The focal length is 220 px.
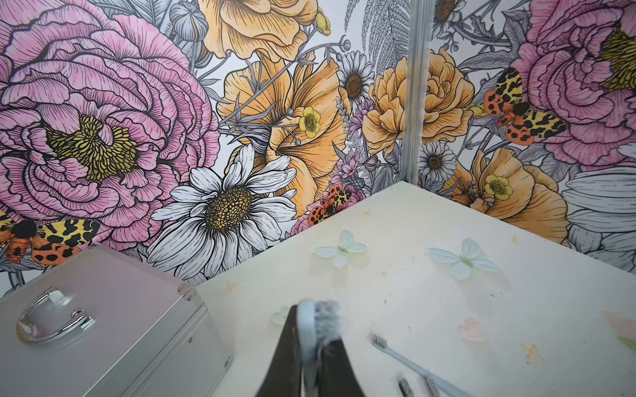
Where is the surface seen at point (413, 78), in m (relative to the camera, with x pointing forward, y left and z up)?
(0.620, -0.284, 0.296)

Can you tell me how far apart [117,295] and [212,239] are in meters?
0.215

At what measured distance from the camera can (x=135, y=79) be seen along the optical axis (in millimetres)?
337

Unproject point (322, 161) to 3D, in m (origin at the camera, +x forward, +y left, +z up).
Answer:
(0.567, -0.027, 0.073)

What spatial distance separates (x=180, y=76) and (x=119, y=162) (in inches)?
6.41

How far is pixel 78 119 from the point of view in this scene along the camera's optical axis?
319 millimetres

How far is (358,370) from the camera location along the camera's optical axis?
310 mm

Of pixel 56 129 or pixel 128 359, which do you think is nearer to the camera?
pixel 128 359

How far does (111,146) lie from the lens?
34.7 centimetres

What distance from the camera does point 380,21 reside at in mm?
525

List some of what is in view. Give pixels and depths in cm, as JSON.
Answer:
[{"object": "blue toothbrush", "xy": [308, 323], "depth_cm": 7.7}]

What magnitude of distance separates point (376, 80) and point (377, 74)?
1.3cm

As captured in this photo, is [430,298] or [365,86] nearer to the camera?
[430,298]

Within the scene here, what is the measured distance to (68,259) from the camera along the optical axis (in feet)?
1.121

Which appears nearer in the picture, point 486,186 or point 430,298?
point 430,298

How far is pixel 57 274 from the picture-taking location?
0.317 meters

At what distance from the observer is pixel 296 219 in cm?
58.9

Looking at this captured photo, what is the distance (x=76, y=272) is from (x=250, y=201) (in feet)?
0.930
